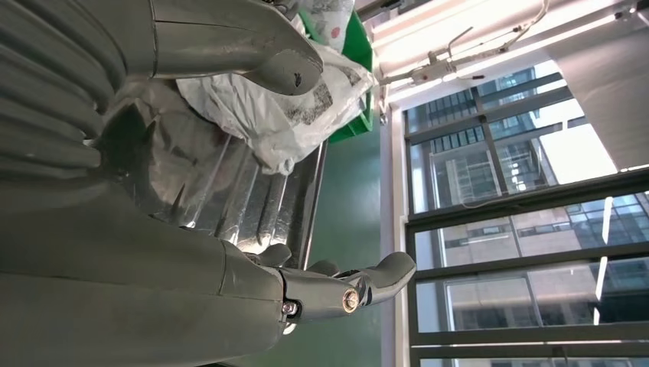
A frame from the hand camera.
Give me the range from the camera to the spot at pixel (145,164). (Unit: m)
Roughly 0.205 m.
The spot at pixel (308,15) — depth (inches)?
Roughly 20.6 in.
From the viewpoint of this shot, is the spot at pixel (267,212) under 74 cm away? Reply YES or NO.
YES.
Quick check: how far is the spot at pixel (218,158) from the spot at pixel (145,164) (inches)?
Roughly 2.4 in.
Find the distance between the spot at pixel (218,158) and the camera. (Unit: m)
Roughly 0.259 m.
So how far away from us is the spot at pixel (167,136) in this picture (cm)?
Roughly 22.3 cm.
